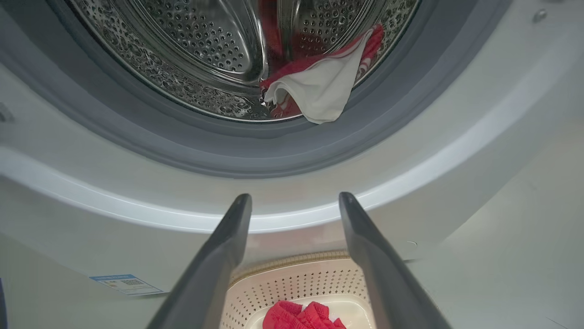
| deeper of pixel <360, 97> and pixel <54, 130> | Pixel <360, 97> |
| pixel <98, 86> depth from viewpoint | 14.9 cm |
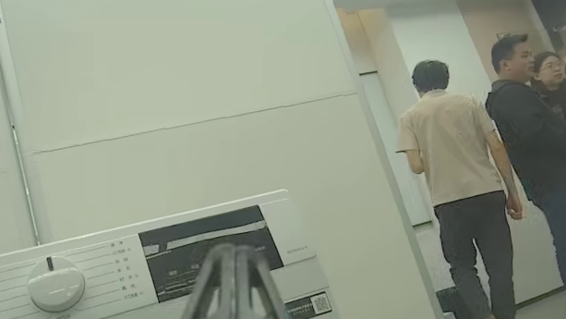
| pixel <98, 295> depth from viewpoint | 40.7 cm |
